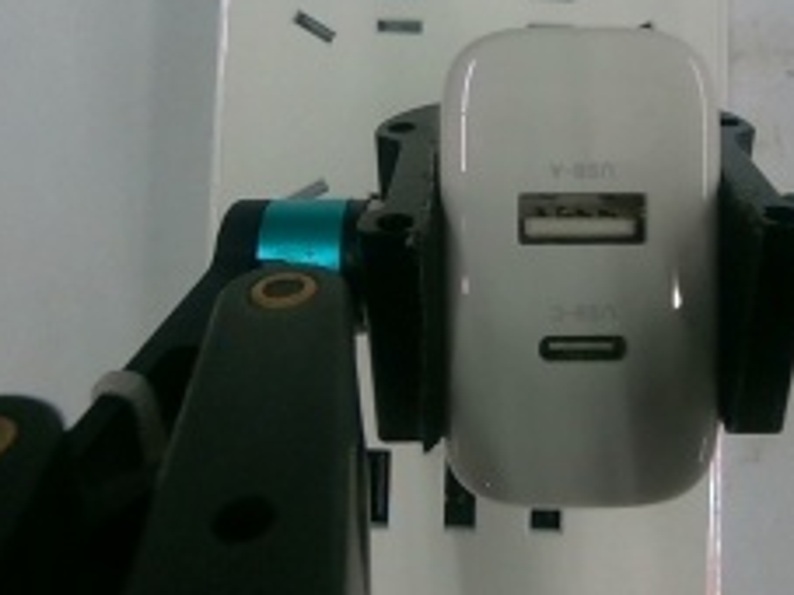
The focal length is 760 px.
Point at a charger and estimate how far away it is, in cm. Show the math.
Location: (575, 110)
Edges: (580, 29), (580, 505)
Span in pixels = 505 − 29 = 476 px
True span ≈ 5.8 cm
Depth = focal length × true span ÷ span in pixels = 760 × 5.8 ÷ 476 = 9.3 cm
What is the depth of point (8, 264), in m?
0.15
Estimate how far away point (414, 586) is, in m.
0.12
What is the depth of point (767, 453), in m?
0.15
